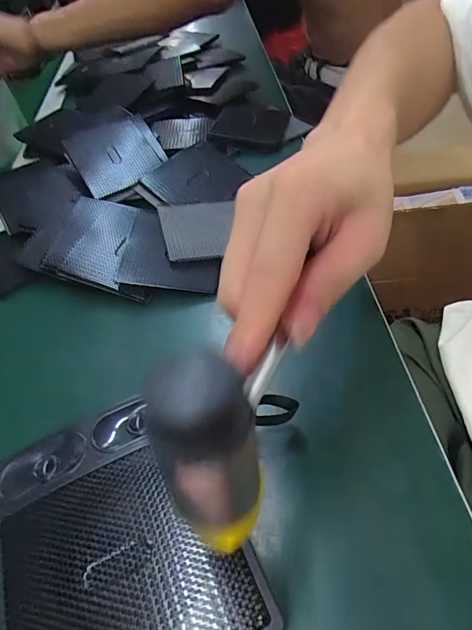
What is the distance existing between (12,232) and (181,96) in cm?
33.6

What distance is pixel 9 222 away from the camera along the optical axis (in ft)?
1.601

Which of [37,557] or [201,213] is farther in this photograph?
[201,213]

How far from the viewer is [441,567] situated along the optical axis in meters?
0.237

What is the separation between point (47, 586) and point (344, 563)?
16.8cm

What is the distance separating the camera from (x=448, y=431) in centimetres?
41.5

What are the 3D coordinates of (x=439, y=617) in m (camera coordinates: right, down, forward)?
(0.112, 0.166, 0.222)

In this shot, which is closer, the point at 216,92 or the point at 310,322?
the point at 310,322

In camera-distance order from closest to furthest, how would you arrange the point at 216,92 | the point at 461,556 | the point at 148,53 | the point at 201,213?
the point at 461,556, the point at 201,213, the point at 216,92, the point at 148,53

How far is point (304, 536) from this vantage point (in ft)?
0.855

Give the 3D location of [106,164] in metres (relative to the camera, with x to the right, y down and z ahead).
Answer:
(-0.161, -0.188, 0.505)

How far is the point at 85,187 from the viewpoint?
494 millimetres

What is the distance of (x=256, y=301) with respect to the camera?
161 millimetres

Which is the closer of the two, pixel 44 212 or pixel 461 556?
pixel 461 556

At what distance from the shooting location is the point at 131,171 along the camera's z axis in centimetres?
50.1

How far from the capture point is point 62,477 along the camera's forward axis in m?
0.221

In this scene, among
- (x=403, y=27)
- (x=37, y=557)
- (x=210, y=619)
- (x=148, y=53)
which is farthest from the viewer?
(x=148, y=53)

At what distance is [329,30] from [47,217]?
953 mm

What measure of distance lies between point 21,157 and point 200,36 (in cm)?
48.0

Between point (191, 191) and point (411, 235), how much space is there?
15.89 inches

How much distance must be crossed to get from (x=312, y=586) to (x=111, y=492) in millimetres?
135

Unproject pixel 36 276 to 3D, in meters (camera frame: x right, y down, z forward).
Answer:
(-0.208, -0.040, 0.420)

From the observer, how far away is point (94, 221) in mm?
452
